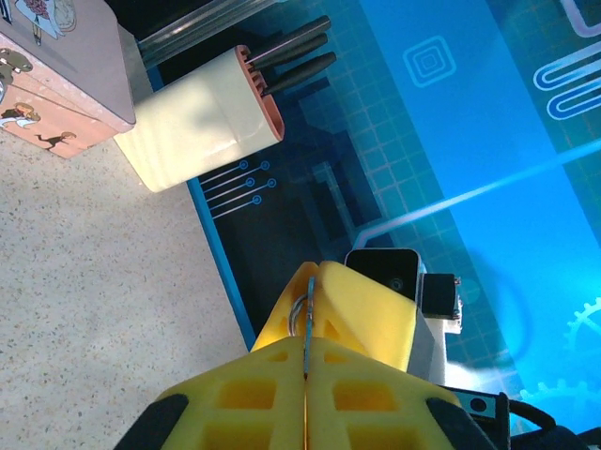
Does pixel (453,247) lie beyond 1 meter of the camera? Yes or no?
no
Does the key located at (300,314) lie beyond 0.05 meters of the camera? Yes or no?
yes
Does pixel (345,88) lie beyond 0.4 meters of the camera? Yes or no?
yes
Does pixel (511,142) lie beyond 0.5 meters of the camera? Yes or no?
yes
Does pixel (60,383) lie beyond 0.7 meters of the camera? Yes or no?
no
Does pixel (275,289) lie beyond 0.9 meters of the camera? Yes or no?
no
